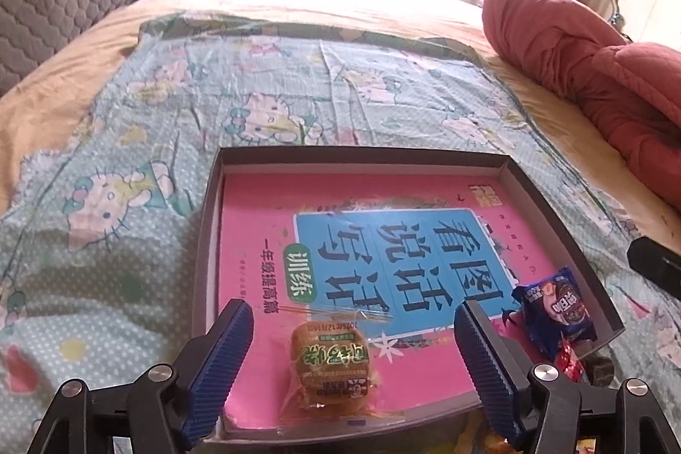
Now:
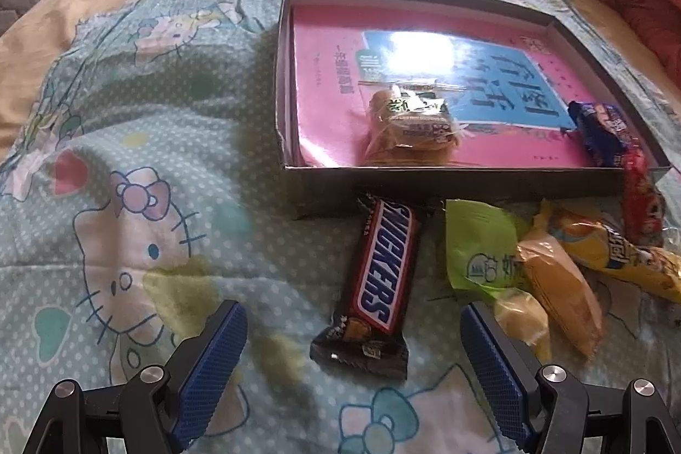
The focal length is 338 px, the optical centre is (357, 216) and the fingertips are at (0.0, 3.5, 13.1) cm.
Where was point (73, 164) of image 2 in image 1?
[22, 365]
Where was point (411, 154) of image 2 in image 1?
[326, 409]
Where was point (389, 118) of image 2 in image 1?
[303, 375]
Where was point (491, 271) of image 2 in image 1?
out of view
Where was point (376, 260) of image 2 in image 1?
out of view
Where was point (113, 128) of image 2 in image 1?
[53, 322]
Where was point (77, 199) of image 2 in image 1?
[31, 403]
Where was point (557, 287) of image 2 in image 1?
out of view
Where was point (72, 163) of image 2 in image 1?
[21, 364]
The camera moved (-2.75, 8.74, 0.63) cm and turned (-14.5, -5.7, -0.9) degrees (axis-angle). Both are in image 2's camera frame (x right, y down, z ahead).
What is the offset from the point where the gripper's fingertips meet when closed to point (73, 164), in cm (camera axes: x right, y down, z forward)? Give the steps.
In image 1: (22, 365)
Lens distortion: too large to triangulate
Estimated depth ≈ 14.7 cm
Right of the camera ≈ -16.9 cm
Down from the camera ≈ -3.1 cm
From the fingertips = (right, down, depth) - fingertips = (-16.9, -3.1, 14.7) - (0.0, 3.5, 13.1) = (-16.9, -6.6, 1.6) cm
Between the fingers? no
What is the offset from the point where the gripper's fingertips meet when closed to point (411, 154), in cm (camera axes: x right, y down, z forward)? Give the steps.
In image 1: (326, 409)
Lens distortion: too large to triangulate
Estimated depth ≈ 16.5 cm
Right of the camera = (x - centre x) · depth / focal length = (411 - 357) · 16.5 / 338 = 2.6 cm
Down from the camera = (y - centre y) · depth / focal length = (154 - 216) · 16.5 / 338 = -3.0 cm
From the fingertips = (right, down, depth) - fingertips = (2.6, -3.0, 16.5) - (0.0, 3.5, 13.1) = (2.6, -6.5, 3.4) cm
Between the fingers? no
